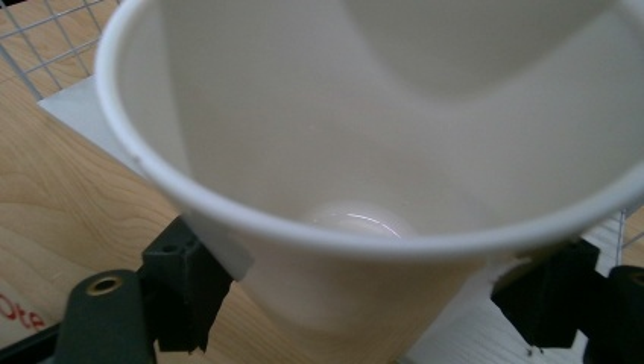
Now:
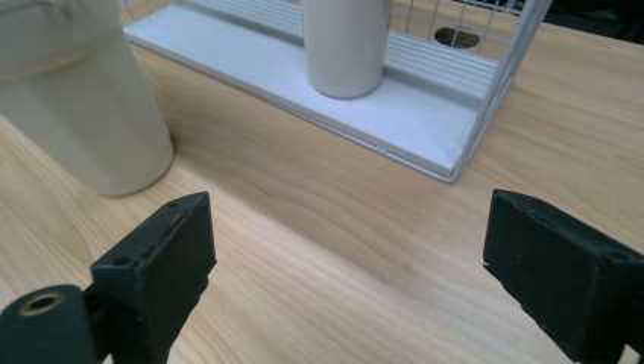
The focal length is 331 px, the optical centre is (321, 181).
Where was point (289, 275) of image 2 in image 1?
out of view
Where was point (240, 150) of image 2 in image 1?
out of view
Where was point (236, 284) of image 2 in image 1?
out of view
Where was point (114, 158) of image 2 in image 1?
out of view
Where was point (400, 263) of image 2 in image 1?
out of view
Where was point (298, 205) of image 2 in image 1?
out of view
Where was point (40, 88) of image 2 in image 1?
out of view
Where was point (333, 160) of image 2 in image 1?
out of view
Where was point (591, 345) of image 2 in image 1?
on the gripper
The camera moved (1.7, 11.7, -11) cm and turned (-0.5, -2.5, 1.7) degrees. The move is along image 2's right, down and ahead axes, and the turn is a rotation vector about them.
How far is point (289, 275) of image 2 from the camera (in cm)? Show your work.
In image 1: out of view, so can't triangulate
Depth ≈ 20.2 cm
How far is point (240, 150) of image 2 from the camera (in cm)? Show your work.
In image 1: out of view, so can't triangulate
Depth ≈ 26.8 cm
